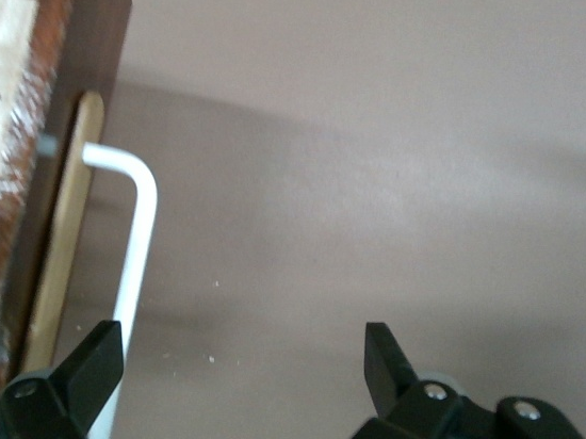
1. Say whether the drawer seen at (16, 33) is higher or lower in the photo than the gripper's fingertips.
Higher.
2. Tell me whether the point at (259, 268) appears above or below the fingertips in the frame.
Above.
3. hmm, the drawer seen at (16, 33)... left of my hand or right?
Left.
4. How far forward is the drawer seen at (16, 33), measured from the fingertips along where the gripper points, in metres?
Approximately 0.031 m.
